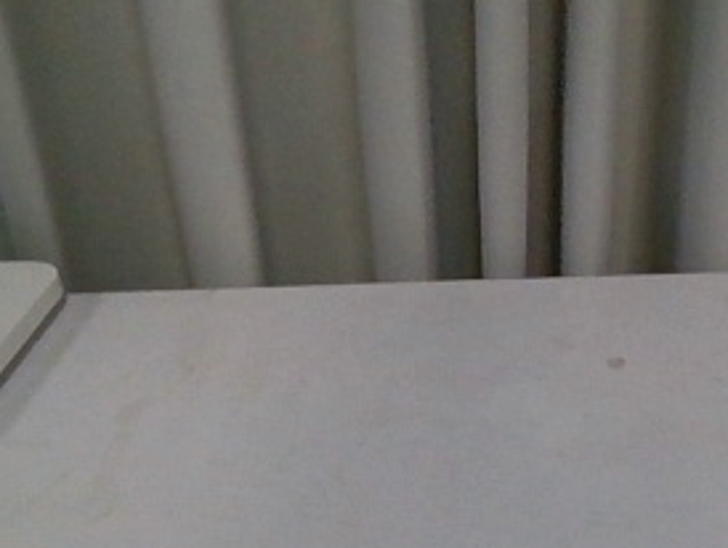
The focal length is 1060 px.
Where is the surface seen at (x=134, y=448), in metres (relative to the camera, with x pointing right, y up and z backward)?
(-0.099, -0.076, -0.468)

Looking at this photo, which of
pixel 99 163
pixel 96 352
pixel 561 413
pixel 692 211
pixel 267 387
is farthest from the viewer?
pixel 99 163

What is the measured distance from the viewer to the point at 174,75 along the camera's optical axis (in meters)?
0.60

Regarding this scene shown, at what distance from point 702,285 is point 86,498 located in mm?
347

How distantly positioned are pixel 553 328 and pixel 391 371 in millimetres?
93

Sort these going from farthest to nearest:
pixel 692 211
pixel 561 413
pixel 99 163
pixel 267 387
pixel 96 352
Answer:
pixel 99 163, pixel 692 211, pixel 96 352, pixel 267 387, pixel 561 413

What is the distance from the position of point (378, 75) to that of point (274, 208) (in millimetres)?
110

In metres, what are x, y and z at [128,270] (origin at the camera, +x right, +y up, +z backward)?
(-0.145, 0.001, -0.688)

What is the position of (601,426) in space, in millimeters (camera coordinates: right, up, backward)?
(105, -67, -455)

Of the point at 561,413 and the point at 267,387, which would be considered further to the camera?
the point at 267,387

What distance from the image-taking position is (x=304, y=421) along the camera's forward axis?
47.9 centimetres

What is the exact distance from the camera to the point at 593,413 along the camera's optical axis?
465 mm

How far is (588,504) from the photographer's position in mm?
404

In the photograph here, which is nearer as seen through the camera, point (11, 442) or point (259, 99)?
point (11, 442)

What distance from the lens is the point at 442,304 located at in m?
0.58

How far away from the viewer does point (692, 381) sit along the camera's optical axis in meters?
0.49

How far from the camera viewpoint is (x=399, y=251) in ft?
2.10

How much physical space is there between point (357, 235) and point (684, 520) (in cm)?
32.8

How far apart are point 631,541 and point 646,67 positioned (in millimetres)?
300

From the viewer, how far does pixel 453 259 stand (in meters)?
0.65

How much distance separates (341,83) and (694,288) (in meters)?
0.23

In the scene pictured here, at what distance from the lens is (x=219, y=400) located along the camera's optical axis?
0.50 metres

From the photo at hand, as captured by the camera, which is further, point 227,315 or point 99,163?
point 99,163
